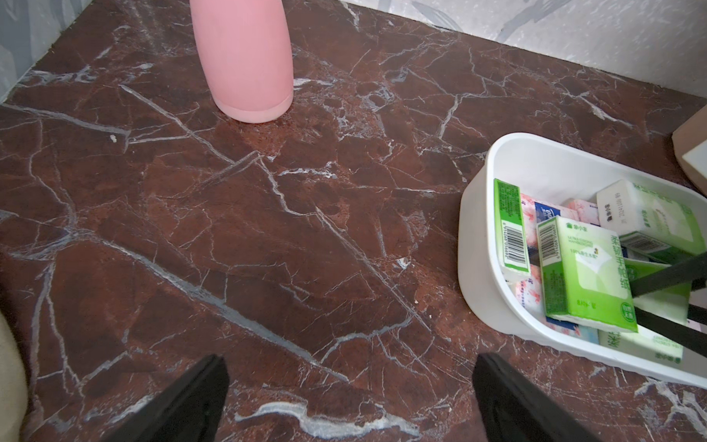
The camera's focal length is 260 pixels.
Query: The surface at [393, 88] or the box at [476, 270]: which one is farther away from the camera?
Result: The surface at [393, 88]
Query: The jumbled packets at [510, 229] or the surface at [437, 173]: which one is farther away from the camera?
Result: The surface at [437, 173]
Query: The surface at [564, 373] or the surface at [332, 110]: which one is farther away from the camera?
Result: The surface at [332, 110]
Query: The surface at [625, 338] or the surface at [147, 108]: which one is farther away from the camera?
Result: The surface at [147, 108]
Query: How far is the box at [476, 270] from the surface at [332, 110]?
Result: 8.3 inches
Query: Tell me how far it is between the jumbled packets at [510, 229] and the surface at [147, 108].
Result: 13.4 inches
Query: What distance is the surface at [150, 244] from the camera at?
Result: 7.9 inches
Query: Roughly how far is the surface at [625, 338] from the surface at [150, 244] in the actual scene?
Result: 14.9 inches
